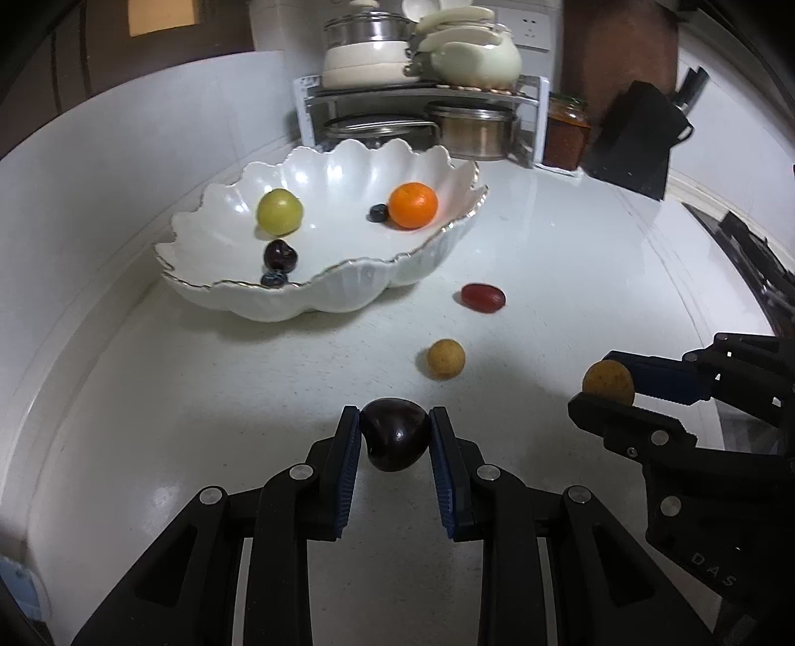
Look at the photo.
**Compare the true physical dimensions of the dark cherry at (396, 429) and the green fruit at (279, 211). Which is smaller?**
The dark cherry

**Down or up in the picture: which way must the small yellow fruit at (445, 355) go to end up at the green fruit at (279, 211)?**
Up

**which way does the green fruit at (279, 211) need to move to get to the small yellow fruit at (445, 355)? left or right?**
Right

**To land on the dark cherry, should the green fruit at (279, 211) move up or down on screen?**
Down

